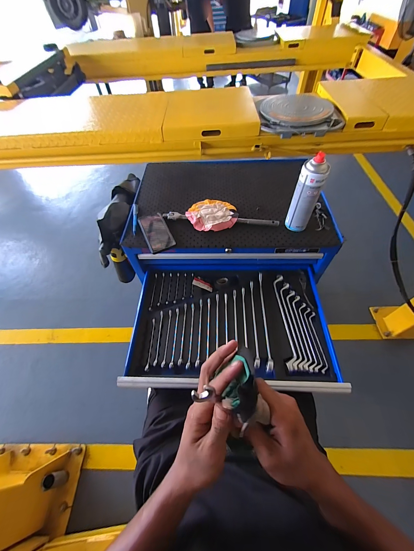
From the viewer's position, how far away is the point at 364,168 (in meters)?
2.06

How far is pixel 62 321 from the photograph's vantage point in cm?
160.8

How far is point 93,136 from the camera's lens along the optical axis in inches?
39.61

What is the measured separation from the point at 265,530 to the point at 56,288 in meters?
1.97

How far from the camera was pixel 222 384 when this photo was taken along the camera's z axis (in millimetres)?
253

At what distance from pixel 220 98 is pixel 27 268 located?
1.86 metres

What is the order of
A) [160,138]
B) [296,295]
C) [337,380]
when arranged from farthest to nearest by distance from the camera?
[160,138] → [296,295] → [337,380]

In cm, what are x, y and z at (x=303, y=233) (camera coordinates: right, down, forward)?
(28.9, -12.5, 67.2)

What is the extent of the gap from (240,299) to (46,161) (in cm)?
124.1

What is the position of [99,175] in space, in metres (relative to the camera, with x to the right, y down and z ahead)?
(-1.194, -1.113, 2.491)

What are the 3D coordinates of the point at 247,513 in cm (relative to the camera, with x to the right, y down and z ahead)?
(5.5, 32.8, 30.9)

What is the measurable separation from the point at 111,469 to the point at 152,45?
2.98m

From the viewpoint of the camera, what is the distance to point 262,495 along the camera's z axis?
13.23 inches

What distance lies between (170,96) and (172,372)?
1.32 m

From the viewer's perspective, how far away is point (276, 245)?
2.181 feet

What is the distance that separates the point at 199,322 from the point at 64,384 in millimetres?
1073

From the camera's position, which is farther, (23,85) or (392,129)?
(23,85)

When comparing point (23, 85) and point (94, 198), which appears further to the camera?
point (94, 198)

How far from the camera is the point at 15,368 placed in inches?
51.53

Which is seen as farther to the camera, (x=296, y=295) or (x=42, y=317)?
(x=42, y=317)

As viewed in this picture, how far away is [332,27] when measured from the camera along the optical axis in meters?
1.70

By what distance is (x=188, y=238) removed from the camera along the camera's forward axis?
69.0cm

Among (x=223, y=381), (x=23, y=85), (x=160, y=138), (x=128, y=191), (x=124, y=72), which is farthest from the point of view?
(x=124, y=72)
